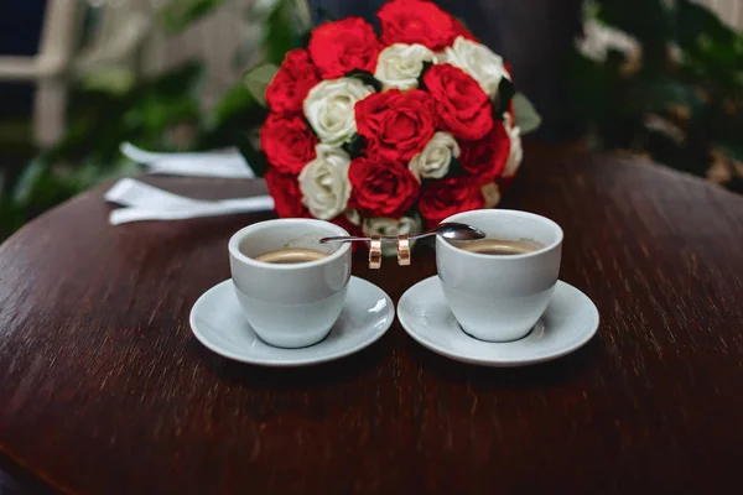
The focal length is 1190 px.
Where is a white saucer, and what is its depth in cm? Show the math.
Position in the image: (519, 353)
Opposite edges: (400, 321), (593, 333)
Size in pixels = √((593 − 400)² + (333 − 321)²) = 193 px
Actual size ≈ 13.7 cm
Distance from the camera = focal length × actual size / size in pixels = 1190 × 13.7 / 193 = 84.5 cm
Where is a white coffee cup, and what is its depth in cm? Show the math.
Position in the image: (500, 276)
Opposite edges: (471, 334), (531, 213)
Size in pixels = √((531 − 471)² + (334 − 213)²) = 135 px
Actual size ≈ 9.3 cm
Distance from the camera = focal length × actual size / size in pixels = 1190 × 9.3 / 135 = 82.0 cm
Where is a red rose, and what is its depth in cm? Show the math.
Position in the image: (396, 123)
Opposite edges: (357, 124), (435, 121)
Size in pixels = √((435 − 357)² + (124 − 121)²) = 78 px
Actual size ≈ 6.3 cm
Distance from the camera = focal length × actual size / size in pixels = 1190 × 6.3 / 78 = 96.1 cm
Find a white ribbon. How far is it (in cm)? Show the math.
Position in the image: (172, 204)
Opposite edges: (105, 199), (273, 208)
Size in pixels = √((273 − 105)² + (208 − 199)²) = 168 px
Actual size ≈ 16.2 cm
Distance from the camera = focal length × actual size / size in pixels = 1190 × 16.2 / 168 = 114.8 cm
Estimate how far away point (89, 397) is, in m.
0.79
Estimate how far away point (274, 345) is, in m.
0.83
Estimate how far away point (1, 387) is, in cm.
80.0
